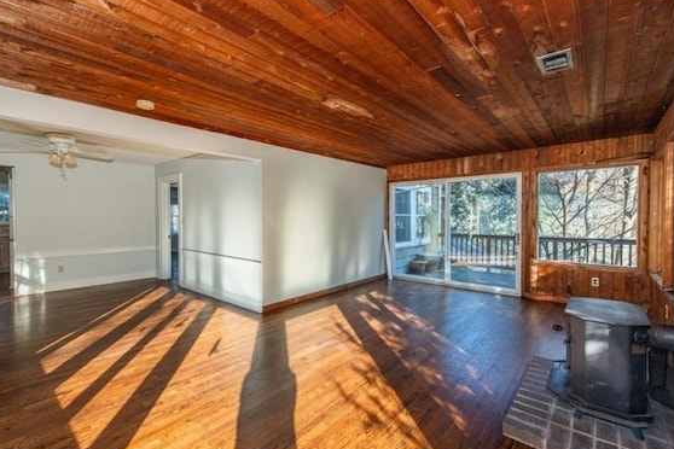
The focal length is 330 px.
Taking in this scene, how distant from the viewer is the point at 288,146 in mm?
4908

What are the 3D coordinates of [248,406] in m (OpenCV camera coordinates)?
(-0.65, 1.32, 2.37)

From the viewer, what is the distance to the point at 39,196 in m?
5.56

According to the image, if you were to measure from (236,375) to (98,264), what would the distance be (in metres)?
5.12

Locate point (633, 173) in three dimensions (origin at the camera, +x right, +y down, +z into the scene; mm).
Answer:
(4201, -731, 4944)

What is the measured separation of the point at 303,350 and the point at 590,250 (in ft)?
15.4

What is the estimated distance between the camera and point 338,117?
3.52 meters

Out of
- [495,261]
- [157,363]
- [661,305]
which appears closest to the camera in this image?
[157,363]

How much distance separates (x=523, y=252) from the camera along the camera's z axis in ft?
18.5

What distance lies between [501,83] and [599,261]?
3.94 m

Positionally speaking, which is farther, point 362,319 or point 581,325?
point 362,319

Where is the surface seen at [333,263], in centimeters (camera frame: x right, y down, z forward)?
(-7, 70, 594)

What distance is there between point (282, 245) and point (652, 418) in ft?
13.3

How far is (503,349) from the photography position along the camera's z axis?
348 centimetres

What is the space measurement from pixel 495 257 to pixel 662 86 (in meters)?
3.55

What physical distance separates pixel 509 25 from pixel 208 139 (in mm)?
3236

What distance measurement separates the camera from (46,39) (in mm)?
1865

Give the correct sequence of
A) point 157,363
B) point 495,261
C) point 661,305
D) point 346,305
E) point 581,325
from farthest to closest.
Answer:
1. point 495,261
2. point 346,305
3. point 661,305
4. point 157,363
5. point 581,325

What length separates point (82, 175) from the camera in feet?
19.8

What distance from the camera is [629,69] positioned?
8.58ft

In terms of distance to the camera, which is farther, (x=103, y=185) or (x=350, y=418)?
(x=103, y=185)

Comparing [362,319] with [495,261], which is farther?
[495,261]

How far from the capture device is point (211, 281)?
5.45 m
